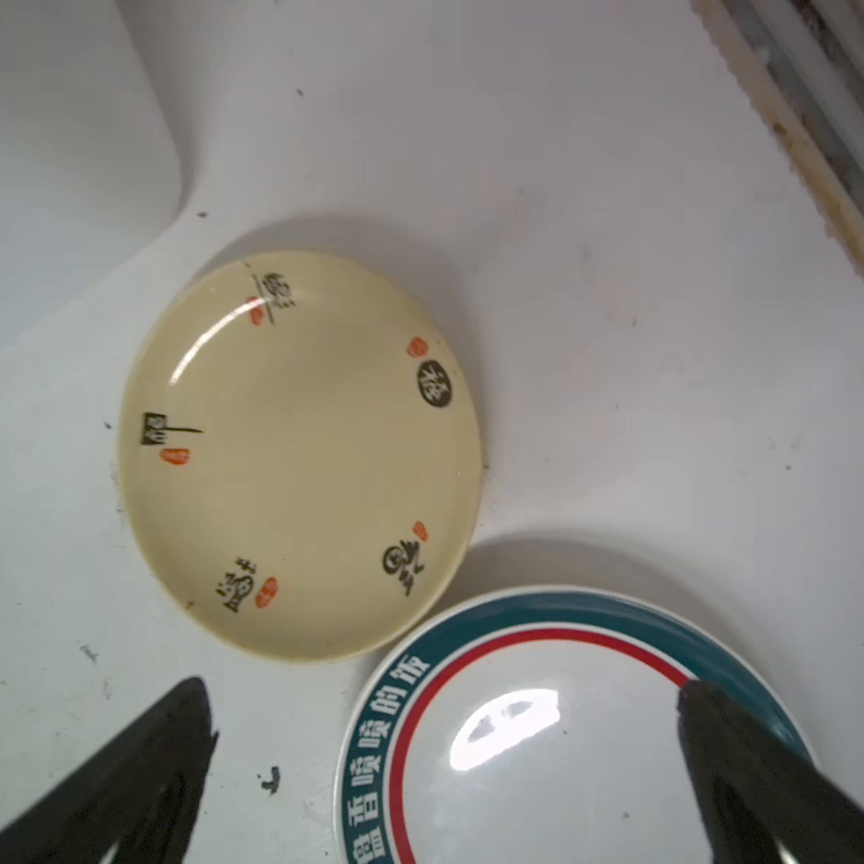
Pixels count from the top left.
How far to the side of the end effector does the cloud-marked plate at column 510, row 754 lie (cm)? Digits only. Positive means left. -3.1
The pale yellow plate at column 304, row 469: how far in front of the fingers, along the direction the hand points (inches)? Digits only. 4.6
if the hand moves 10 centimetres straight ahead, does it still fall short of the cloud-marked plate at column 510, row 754 no
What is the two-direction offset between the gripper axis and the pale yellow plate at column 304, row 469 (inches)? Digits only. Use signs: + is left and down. [2.2, 0.8]
